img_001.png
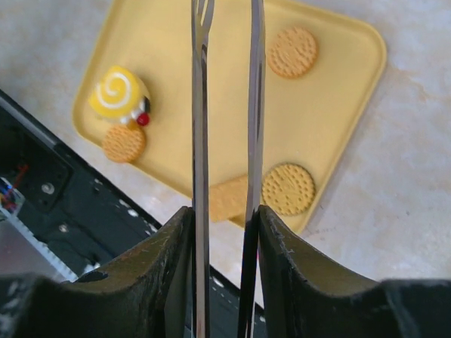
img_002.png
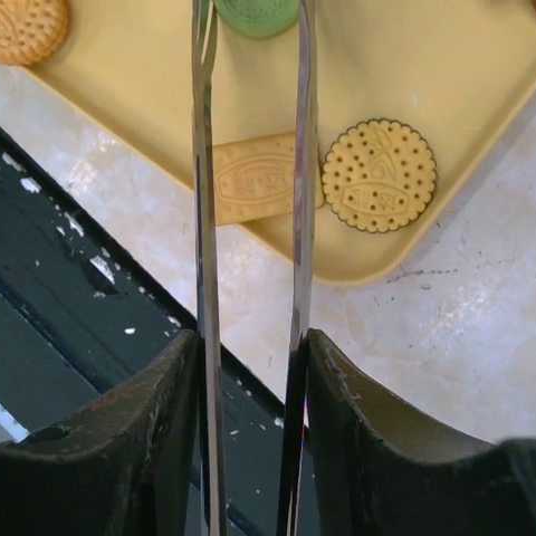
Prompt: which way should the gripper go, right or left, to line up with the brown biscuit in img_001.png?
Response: right

